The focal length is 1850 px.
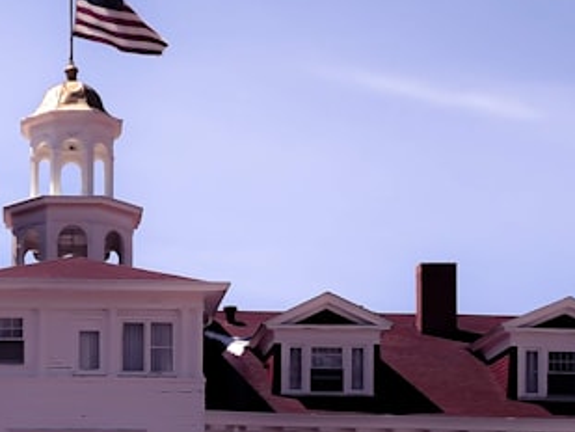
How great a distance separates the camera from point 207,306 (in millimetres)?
43657

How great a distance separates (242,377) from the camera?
45601mm

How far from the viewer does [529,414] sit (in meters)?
45.1

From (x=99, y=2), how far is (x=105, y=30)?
2.74 feet

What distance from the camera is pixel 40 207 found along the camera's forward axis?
160 feet

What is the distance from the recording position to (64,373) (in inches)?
1653

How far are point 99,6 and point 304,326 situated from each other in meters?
9.70

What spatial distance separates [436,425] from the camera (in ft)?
145

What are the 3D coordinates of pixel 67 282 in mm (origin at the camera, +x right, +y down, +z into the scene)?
(-4968, 1501, 41643)

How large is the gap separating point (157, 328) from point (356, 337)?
5.44m

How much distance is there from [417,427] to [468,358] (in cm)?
427

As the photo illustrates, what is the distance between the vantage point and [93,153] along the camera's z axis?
49262 millimetres

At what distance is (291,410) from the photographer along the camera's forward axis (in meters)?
44.2

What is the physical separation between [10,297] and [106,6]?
29.4ft

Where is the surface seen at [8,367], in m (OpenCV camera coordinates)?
(-6.38, 3.48, 41.92)

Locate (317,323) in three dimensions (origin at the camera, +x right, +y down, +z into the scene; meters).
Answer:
(0.71, 2.61, 45.30)

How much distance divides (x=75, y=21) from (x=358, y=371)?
11395mm

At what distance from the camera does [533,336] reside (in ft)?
151
